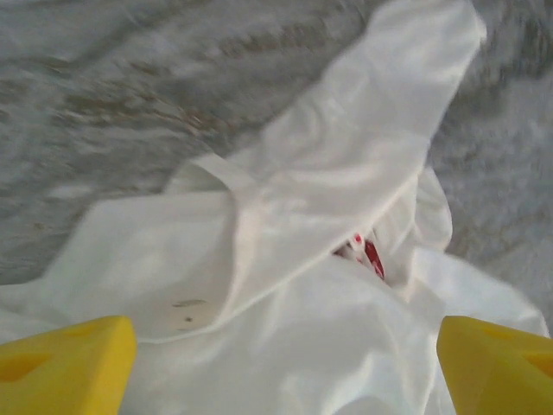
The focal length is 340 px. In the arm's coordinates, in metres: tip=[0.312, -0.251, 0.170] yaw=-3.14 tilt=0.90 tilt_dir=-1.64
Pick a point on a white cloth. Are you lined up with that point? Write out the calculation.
White cloth: pixel (256, 322)
Where the gripper would land if it went straight down: (266, 354)
Error right in the image ≈ -0.007 m
Error up in the image ≈ 0.018 m
Image right, in the arm's axes = (cos(yaw), sin(yaw)) = (cos(-3.14), sin(-3.14)) = (-1.000, -0.002)
Image up, in the arm's axes = (-sin(yaw), cos(yaw)) = (0.002, -1.000)
Move = error right * image right + error up * image up = -0.007 * (-1.000, -0.002) + 0.018 * (0.002, -1.000) = (0.007, -0.018) m
New position = tip + move = (0.312, -0.251) + (0.007, -0.018) = (0.319, -0.269) m
Length of the move = sqrt(0.007^2 + (-0.018)^2) = 0.019 m
Lined up (within 0.02 m)? 0.019 < 0.02, so yes
